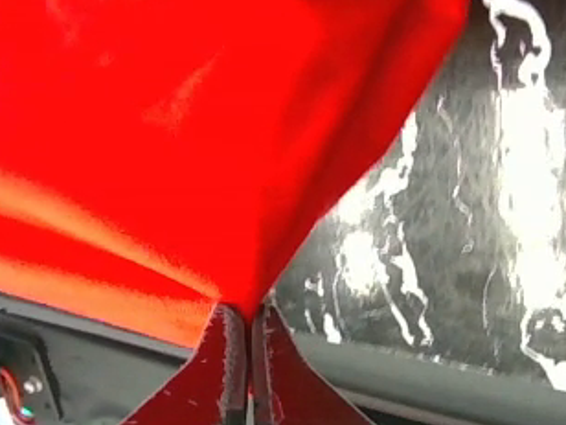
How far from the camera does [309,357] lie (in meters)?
0.35

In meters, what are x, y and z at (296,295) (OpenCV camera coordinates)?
(0.006, 0.039, 0.343)

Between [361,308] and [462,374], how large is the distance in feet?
0.17

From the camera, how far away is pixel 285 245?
0.17 meters

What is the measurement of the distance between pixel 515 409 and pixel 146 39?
21.0 centimetres

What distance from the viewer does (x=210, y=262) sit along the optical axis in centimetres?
16.5

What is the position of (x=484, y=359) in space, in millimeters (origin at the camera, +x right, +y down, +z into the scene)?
(80, 59, 289)

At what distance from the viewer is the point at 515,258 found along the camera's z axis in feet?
0.87

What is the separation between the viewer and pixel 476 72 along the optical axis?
0.813 feet

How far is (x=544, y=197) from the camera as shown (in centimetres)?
24.9

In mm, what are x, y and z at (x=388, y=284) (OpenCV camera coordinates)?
(44, 30, 305)

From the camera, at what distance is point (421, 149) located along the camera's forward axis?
0.27 m

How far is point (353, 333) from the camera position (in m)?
0.33

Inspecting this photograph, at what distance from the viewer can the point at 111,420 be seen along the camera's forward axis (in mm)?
504

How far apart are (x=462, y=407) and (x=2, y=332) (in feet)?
1.30
